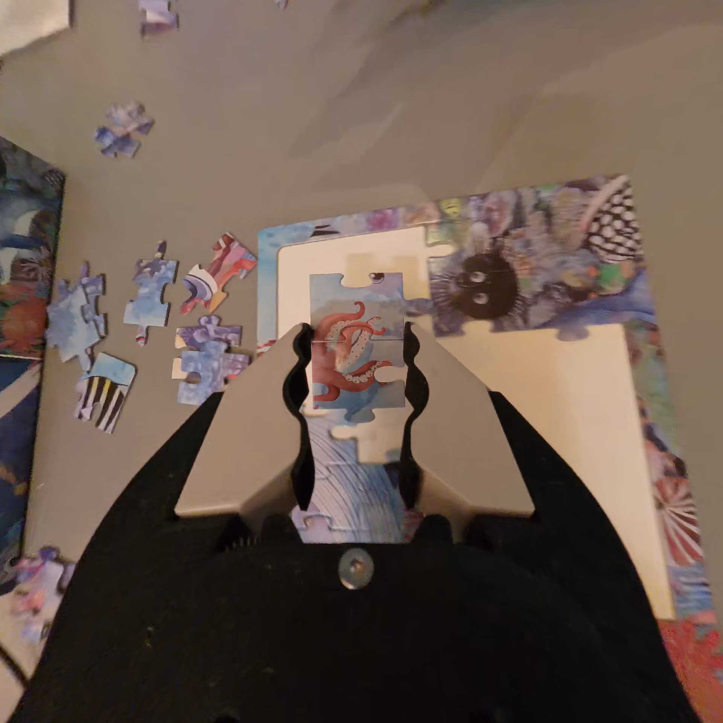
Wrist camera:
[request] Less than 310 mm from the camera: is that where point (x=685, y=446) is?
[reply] yes
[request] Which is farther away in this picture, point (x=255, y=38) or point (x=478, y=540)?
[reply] Point (x=255, y=38), by depth.
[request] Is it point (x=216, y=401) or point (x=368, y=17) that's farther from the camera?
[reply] Point (x=368, y=17) is further.
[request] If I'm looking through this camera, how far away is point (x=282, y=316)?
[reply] Point (x=282, y=316) sits about 191 mm away.
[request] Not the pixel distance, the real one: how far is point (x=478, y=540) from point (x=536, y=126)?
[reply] Estimated: 224 mm.
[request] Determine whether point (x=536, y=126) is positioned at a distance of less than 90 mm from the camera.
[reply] no
